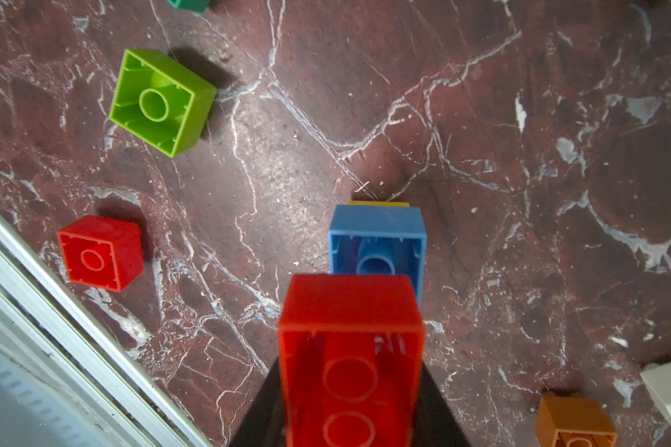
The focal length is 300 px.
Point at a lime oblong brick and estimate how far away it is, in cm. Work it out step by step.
Location: (162, 97)
Endpoints: (136, 136), (180, 65)
Size in the image = √((180 - 136)² + (136 - 65)²) = 84 px
Real size ≈ 3.6 cm
Depth = focal length × real size / size in the image = 300 × 3.6 / 84 = 12.9 cm
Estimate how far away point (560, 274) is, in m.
0.16
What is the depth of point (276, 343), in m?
0.21
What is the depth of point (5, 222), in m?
0.20
